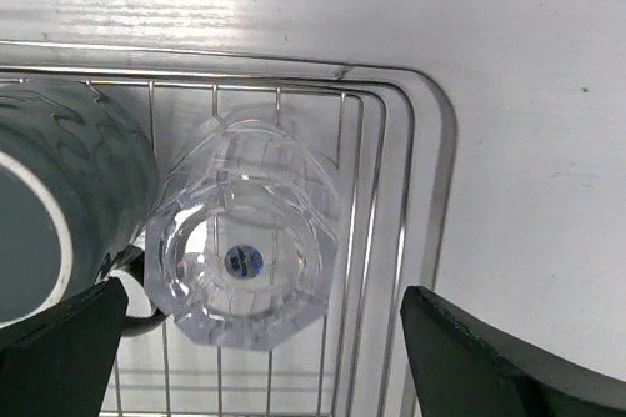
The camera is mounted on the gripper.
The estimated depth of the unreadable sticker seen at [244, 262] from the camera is 16.4 cm.
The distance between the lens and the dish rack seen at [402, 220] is 28.2 cm.
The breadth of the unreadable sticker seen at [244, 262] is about 1.3 cm.
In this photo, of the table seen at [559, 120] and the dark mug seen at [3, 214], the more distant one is the table.
